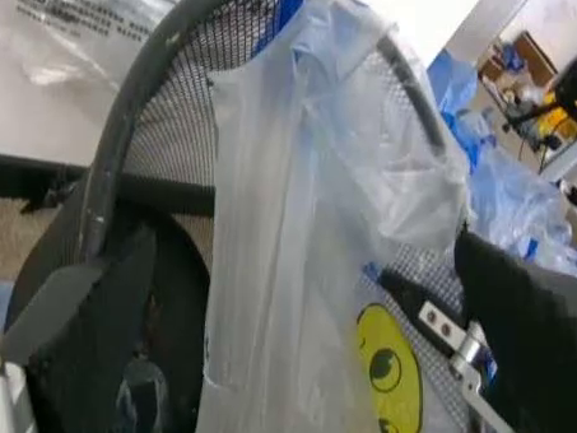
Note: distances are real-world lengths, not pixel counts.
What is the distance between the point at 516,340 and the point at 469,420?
0.149 meters

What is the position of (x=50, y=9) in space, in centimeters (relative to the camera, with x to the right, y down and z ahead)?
(-18.9, -12.3, 32.5)

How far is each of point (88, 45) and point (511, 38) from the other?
3.917 m

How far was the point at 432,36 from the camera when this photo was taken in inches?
27.28

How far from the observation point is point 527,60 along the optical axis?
11.664 ft

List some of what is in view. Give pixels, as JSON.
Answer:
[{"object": "bag", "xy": [311, 232]}]

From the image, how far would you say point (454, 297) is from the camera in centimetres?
25.9

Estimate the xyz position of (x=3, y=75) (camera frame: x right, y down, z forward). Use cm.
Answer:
(-28.9, -10.7, 40.9)

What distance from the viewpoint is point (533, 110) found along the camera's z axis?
3.423 metres

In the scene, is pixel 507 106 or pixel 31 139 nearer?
pixel 31 139

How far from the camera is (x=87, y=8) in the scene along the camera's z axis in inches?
13.29

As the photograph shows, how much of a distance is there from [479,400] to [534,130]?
3.680 meters

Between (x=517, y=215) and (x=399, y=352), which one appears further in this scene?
(x=517, y=215)

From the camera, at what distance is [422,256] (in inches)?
10.14

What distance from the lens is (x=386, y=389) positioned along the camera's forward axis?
244 mm

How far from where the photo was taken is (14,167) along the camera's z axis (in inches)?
18.62

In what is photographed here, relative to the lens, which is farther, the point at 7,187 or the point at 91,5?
the point at 7,187

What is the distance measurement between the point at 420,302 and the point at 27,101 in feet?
1.398
